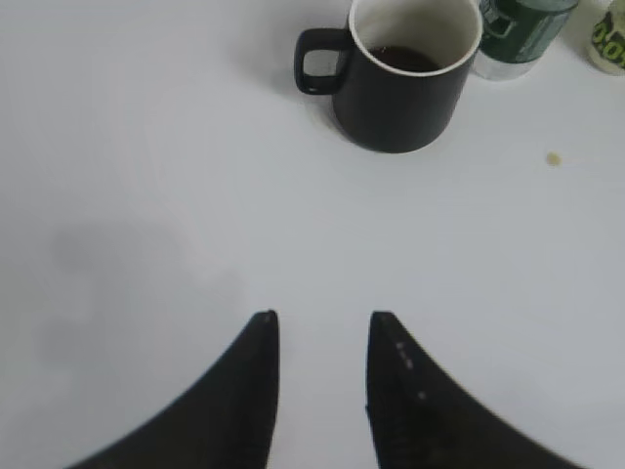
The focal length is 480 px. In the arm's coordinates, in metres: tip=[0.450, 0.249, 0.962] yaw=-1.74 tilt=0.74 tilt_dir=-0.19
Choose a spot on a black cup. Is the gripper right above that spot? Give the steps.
Black cup: pixel (394, 109)
Where the gripper would land: (310, 386)
Error right in the picture ≈ 0.051 m
Error up in the picture ≈ 0.166 m
Picture right, in the arm's axes = (cos(yaw), sin(yaw)) = (cos(-1.74), sin(-1.74)) = (-0.168, -0.986)
Picture up, in the arm's axes = (-sin(yaw), cos(yaw)) = (0.986, -0.168)
Move = error right * picture right + error up * picture up = 0.051 * (-0.168, -0.986) + 0.166 * (0.986, -0.168) = (0.155, -0.078) m
Goal = tip + move = (0.450, 0.249) + (0.155, -0.078) = (0.605, 0.171) m
Length of the move = sqrt(0.155^2 + (-0.078)^2) = 0.174 m
Lined up (within 0.02 m)? 0.174 >= 0.02, so no
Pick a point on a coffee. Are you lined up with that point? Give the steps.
Coffee: pixel (400, 58)
Where the gripper would land: (310, 386)
Error right in the picture ≈ 0.062 m
Error up in the picture ≈ 0.225 m
Picture right, in the arm's axes = (cos(yaw), sin(yaw)) = (cos(-1.74), sin(-1.74)) = (-0.168, -0.986)
Picture up, in the arm's axes = (-sin(yaw), cos(yaw)) = (0.986, -0.168)
Move = error right * picture right + error up * picture up = 0.062 * (-0.168, -0.986) + 0.225 * (0.986, -0.168) = (0.211, -0.099) m
Goal = tip + move = (0.450, 0.249) + (0.211, -0.099) = (0.661, 0.150) m
Length of the move = sqrt(0.211^2 + (-0.099)^2) = 0.233 m
Lined up (within 0.02 m)? 0.233 >= 0.02, so no
